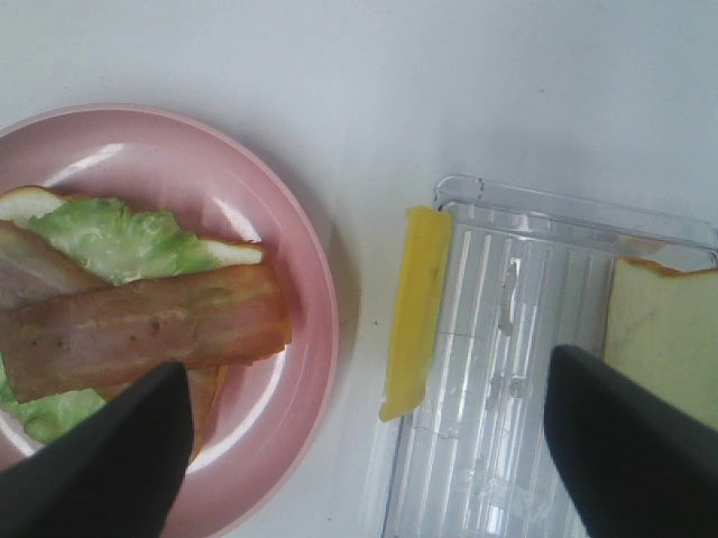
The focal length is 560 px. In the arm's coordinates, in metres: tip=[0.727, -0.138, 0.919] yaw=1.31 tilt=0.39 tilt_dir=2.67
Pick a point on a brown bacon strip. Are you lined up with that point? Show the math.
Brown bacon strip: pixel (213, 318)
Spot straight below the gripper: (326, 318)
Error right in the image ~ -0.051 m
Error up in the image ~ 0.002 m
Image right, in the arm's axes = (cos(yaw), sin(yaw)) = (cos(1.31), sin(1.31)) = (0.258, 0.966)
Image up, in the arm's axes = (-sin(yaw), cos(yaw)) = (-0.966, 0.258)
Move = error right * image right + error up * image up = -0.051 * (0.258, 0.966) + 0.002 * (-0.966, 0.258) = (-0.015, -0.049) m
Target = tip + move = (0.727, -0.138) + (-0.015, -0.049) = (0.712, -0.187) m
Distance to move = sqrt((-0.015)**2 + (-0.049)**2) = 0.051 m
Lined up (within 0.02 m)? 0.051 >= 0.02, so no
